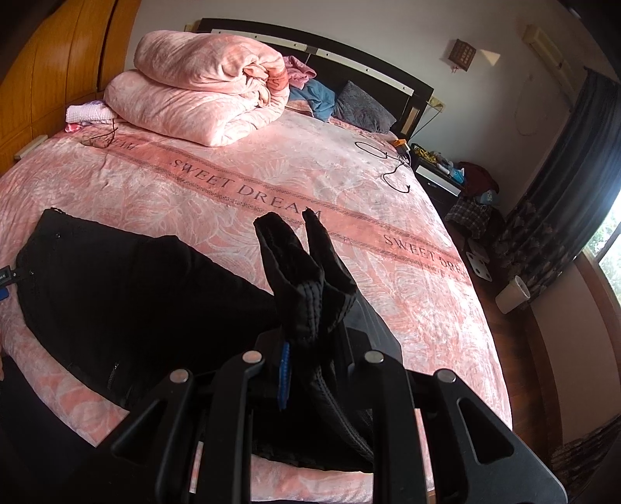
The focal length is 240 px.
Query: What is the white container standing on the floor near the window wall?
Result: A trash bin
Query: What distance is the nightstand near x=439, y=178 from the camera at? Give it in m. Tell me briefly.
Result: About 1.600 m from the camera.
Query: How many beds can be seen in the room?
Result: There is one bed.
Query: Depth to the folded pink duvet near x=206, y=101, please. Give it in m. Tell me briefly.
Result: I'd estimate 0.571 m.
Query: Please tell me the depth of the pants near x=128, y=295 as seen from the camera. Give it in m. Tell me briefly.
Result: About 0.239 m from the camera.
Query: How far does the camera sit from the spot at pixel x=322, y=124? Give it in m. Tell me briefly.
Result: It's about 1.236 m away.
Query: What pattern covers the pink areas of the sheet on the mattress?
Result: Pale leaf shapes
